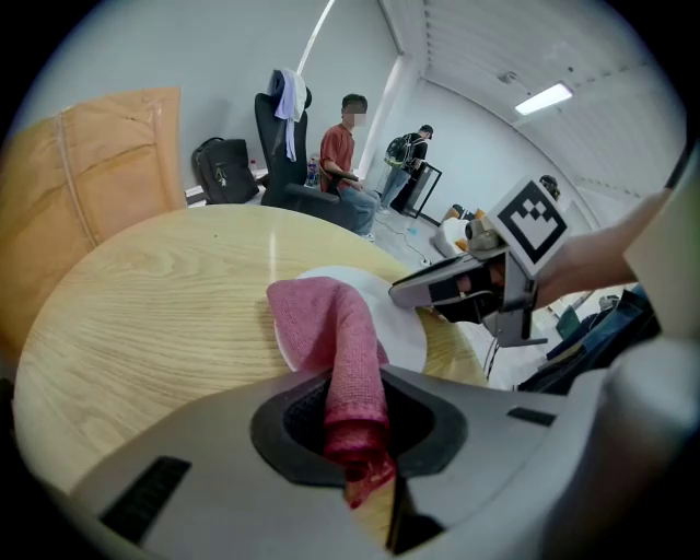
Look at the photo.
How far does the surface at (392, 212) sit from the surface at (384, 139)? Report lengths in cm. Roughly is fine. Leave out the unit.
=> 129
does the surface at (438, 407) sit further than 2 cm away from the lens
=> Yep
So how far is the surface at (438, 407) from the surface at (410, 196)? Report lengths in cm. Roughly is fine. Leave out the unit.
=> 328
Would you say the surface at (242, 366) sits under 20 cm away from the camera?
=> Yep
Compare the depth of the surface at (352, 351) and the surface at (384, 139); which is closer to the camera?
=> surface at (352, 351)
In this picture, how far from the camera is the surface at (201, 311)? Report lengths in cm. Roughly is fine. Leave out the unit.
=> 12
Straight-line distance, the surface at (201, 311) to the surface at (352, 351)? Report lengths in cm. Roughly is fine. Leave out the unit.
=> 14
